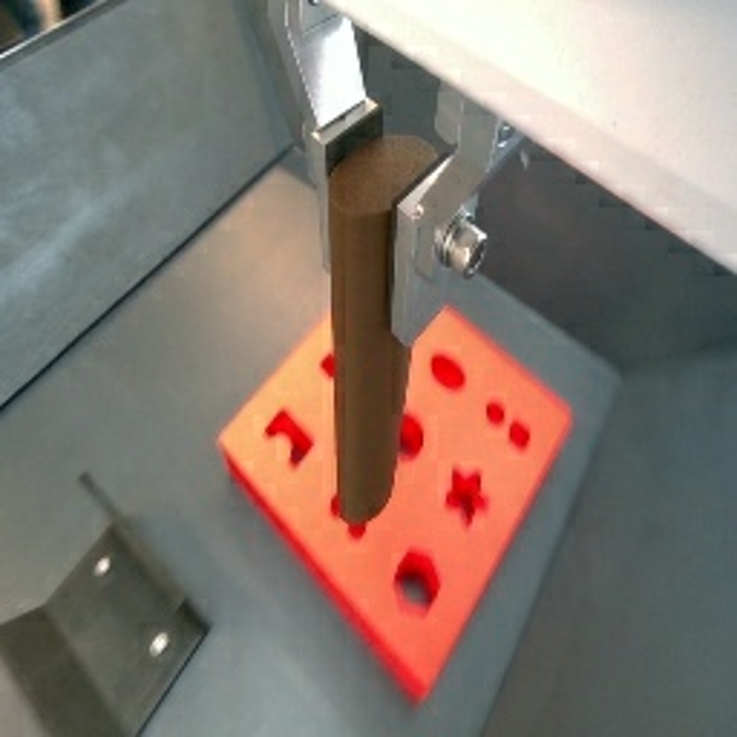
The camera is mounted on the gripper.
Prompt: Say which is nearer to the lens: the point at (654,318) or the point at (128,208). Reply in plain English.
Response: When the point at (654,318) and the point at (128,208) are compared by distance to the camera, the closer is the point at (654,318).

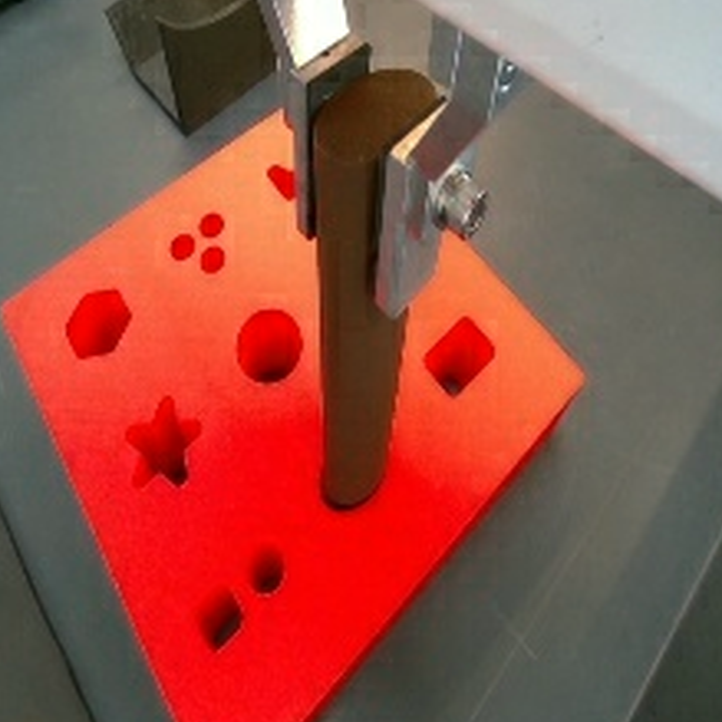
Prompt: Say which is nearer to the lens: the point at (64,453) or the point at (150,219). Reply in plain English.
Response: When the point at (64,453) and the point at (150,219) are compared by distance to the camera, the closer is the point at (64,453).

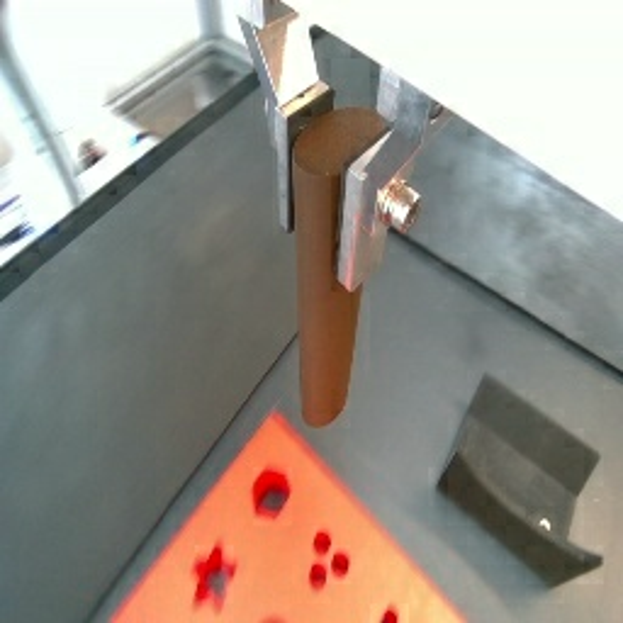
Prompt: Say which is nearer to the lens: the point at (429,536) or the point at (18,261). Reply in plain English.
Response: When the point at (429,536) and the point at (18,261) are compared by distance to the camera, the closer is the point at (18,261).

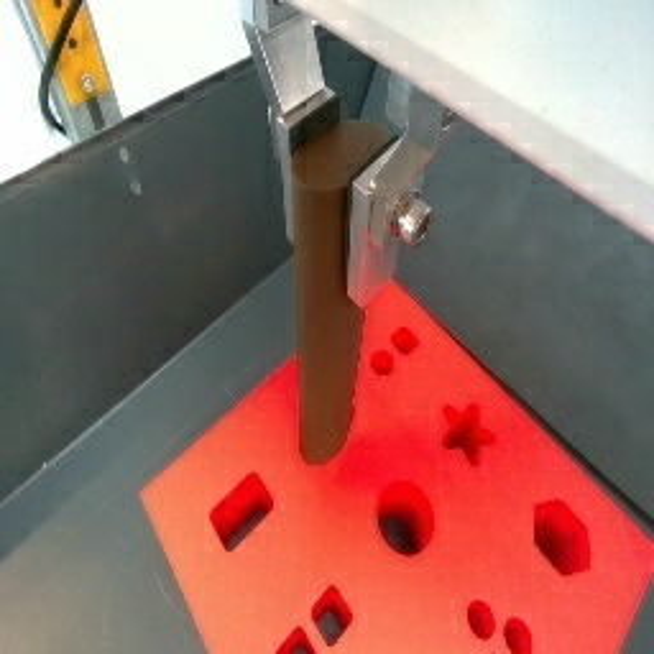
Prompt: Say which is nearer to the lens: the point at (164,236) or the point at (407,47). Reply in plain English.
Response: When the point at (164,236) and the point at (407,47) are compared by distance to the camera, the closer is the point at (407,47).

